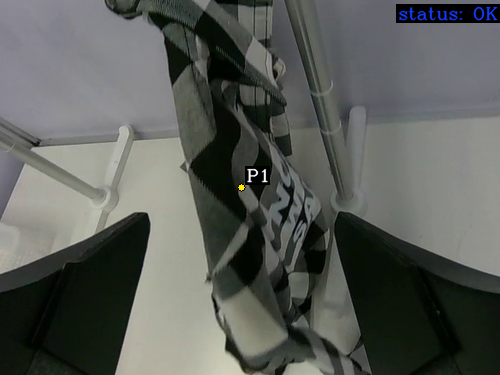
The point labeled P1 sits 1.5 inches from the gripper's fingertips.
